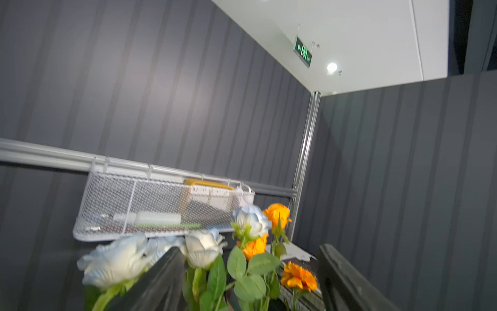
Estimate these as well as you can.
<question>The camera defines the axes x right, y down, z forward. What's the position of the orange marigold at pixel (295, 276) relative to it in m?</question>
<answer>[0.100, 0.237, 0.364]</answer>
